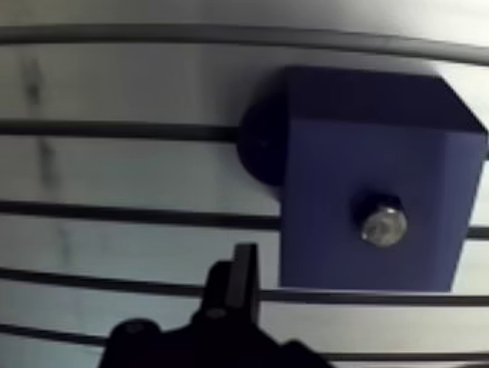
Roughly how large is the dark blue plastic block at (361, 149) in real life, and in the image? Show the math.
Actual size ≈ 9.7 cm
Edges: (355, 289), (365, 70)
Apparent size = √((365 - 355)² + (289 - 70)²) = 219 px
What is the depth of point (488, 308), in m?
0.33
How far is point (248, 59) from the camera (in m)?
0.25
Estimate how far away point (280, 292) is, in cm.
32.4
